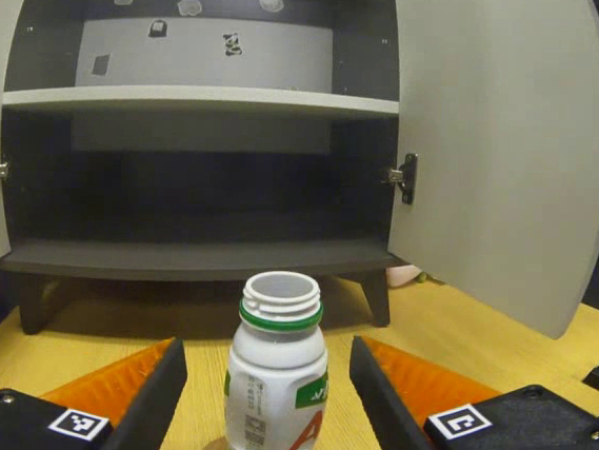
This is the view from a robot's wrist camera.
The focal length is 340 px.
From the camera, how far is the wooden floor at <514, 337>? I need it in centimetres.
Depth: 43.0 centimetres.
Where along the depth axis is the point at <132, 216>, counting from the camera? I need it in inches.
Roughly 19.5 inches.
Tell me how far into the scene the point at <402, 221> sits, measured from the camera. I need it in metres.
About 0.378 metres.
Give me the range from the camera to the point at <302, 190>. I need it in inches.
24.3 inches, roughly.
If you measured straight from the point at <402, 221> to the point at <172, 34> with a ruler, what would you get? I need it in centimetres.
Around 52.7 centimetres.
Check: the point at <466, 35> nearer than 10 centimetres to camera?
Nope.
